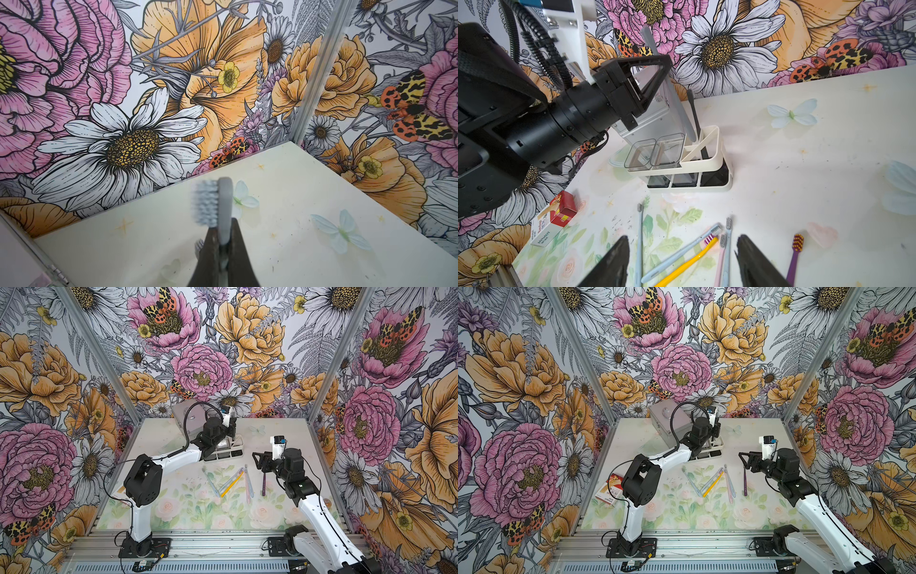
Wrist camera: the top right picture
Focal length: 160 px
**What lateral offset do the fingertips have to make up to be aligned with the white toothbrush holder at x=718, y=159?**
6.1 centimeters to the right

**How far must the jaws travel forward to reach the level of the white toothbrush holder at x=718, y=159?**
roughly 18.5 centimeters

